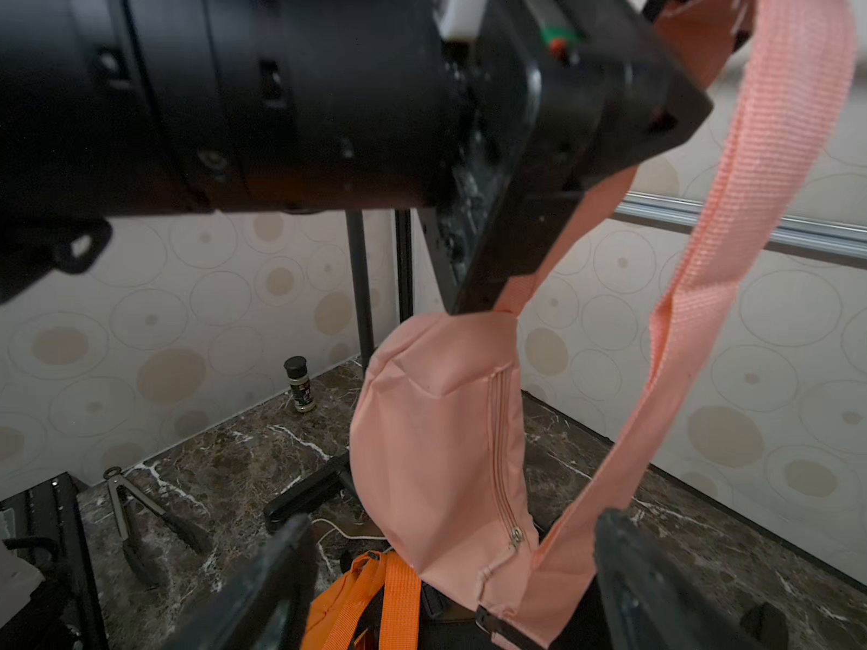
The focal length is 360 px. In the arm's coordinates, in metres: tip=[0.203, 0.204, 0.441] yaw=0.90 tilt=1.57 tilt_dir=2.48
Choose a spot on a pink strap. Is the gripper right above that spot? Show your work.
Pink strap: at (803, 44)
Where the gripper would land: below the picture
Offset right in the picture ~ 0.073 m
Offset up in the picture ~ 0.037 m
Picture right, in the arm's axes = (cos(yaw), sin(yaw)) = (cos(0.90), sin(0.90)) = (0.622, 0.783)
Picture up, in the arm's axes = (-sin(yaw), cos(yaw)) = (-0.783, 0.622)
Move = offset right * picture right + offset up * picture up = 0.073 * (0.622, 0.783) + 0.037 * (-0.783, 0.622) = (0.016, 0.080) m
Goal = tip + move = (0.203, 0.204) + (0.016, 0.080) = (0.219, 0.284) m
Length of the move = sqrt(0.016**2 + 0.080**2) = 0.082 m
Lined up (within 0.02 m)? 0.082 >= 0.02, so no
